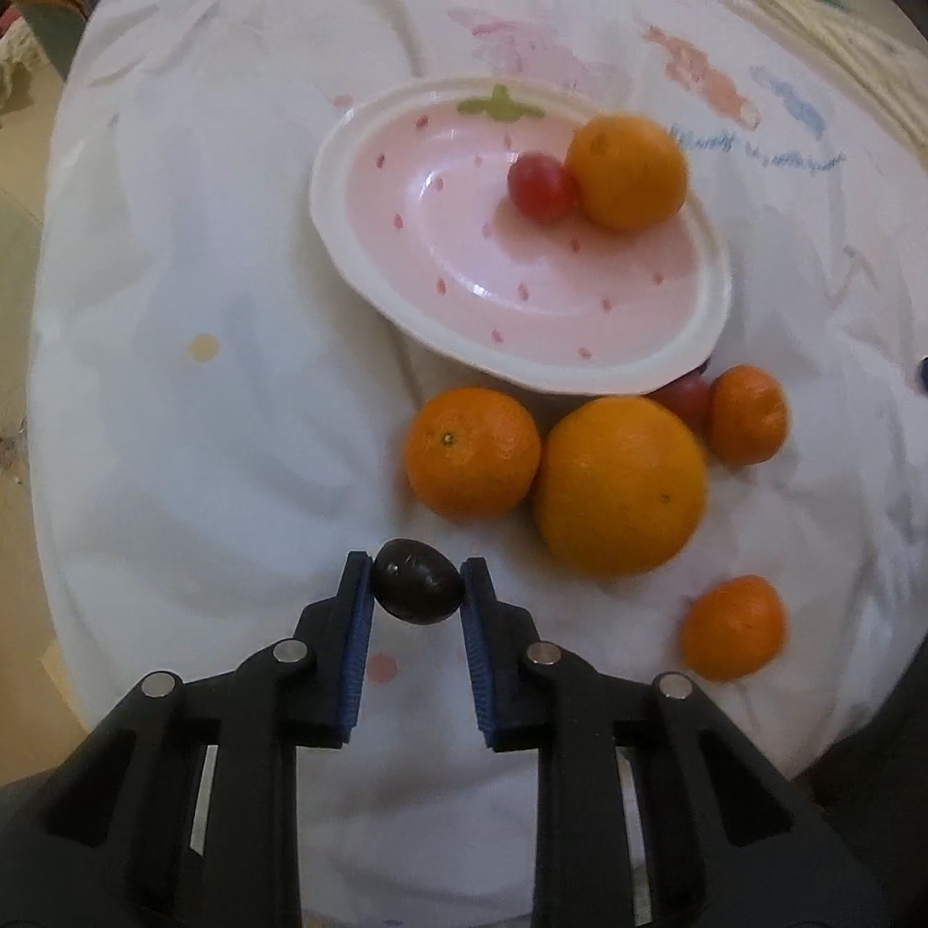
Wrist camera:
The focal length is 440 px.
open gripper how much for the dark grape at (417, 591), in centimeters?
Maybe 2.5 centimeters.
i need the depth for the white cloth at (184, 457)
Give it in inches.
The camera is 5.3 inches from the white cloth at (184, 457).
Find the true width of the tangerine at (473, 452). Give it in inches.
Best guess: 1.7 inches.
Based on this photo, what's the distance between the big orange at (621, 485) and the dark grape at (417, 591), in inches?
About 2.6 inches.
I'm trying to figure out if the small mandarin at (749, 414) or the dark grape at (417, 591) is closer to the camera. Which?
Looks like the dark grape.
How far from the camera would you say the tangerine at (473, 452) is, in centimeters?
12.9 centimeters.
